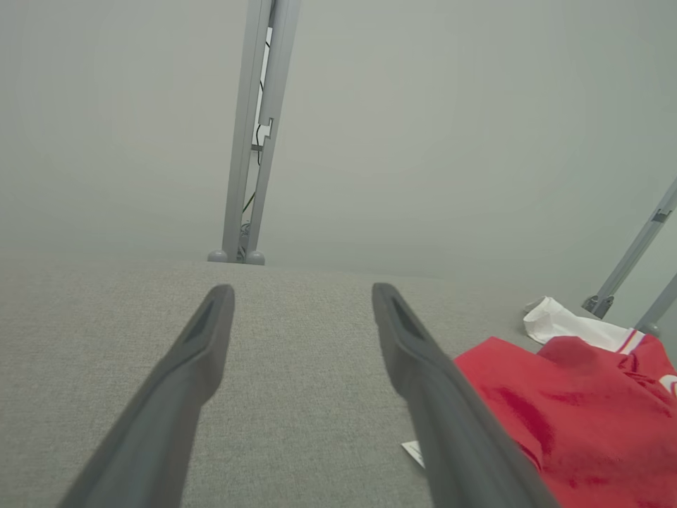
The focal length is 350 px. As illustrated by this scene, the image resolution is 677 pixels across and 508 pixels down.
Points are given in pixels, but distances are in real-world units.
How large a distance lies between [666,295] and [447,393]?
1.12 meters

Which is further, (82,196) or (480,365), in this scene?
(82,196)

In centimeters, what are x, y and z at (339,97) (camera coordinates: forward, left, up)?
(59.1, -0.2, 26.9)

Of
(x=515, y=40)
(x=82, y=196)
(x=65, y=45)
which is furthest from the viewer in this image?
(x=515, y=40)

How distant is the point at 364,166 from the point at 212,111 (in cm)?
28.8

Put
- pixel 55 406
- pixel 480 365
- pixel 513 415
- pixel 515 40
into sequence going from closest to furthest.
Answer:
pixel 55 406
pixel 513 415
pixel 480 365
pixel 515 40

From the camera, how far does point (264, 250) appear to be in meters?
0.70

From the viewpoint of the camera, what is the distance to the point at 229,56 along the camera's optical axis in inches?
19.88

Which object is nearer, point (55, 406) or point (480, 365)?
point (55, 406)

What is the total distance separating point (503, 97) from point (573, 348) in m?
0.53

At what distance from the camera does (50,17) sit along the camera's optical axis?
410mm

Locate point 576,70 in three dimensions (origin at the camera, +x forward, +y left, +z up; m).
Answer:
(0.680, -0.457, 0.353)

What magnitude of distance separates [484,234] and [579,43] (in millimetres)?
404

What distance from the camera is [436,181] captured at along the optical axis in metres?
0.72

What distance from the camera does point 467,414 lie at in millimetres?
64

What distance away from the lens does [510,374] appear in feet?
0.95

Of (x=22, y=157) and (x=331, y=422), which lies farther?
(x=22, y=157)

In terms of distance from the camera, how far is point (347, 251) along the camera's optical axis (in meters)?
0.75

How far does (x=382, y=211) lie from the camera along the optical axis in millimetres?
722

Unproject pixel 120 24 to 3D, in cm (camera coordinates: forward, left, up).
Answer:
(44.0, 30.3, 32.1)

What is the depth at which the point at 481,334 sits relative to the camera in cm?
38.9

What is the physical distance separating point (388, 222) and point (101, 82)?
55.9cm

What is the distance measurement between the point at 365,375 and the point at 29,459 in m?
0.21
